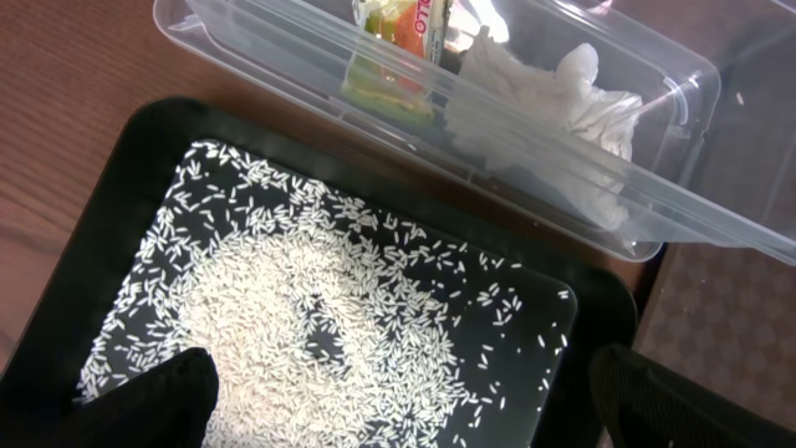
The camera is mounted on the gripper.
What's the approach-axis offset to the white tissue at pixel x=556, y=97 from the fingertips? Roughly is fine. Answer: About 15 centimeters.
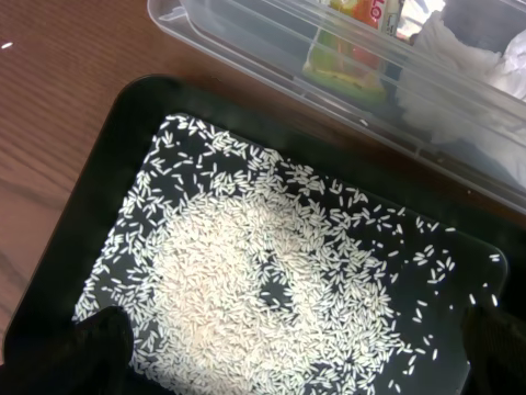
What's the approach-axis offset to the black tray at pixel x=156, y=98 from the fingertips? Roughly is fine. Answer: About 15 centimeters.
